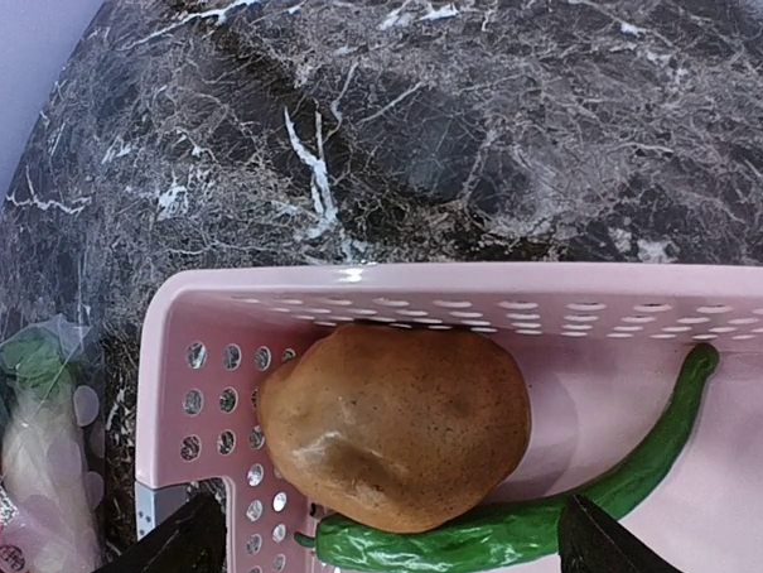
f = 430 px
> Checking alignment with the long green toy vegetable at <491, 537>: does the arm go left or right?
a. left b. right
b
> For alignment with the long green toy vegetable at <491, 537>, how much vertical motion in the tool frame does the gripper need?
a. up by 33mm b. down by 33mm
b
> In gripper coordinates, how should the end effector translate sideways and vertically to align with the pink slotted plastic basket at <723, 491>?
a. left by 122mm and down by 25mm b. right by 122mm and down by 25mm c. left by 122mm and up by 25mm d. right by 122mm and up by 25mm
b
